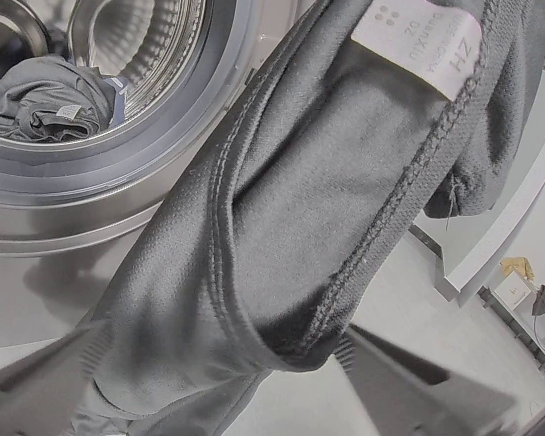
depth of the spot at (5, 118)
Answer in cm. 18 centimetres.
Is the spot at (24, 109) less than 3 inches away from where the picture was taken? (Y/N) N
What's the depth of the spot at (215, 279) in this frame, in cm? 7 centimetres.
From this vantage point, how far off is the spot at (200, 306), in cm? About 7 centimetres.
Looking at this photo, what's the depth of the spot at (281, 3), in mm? Looks like 214 millimetres.
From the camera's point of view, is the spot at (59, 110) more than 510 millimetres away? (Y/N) N
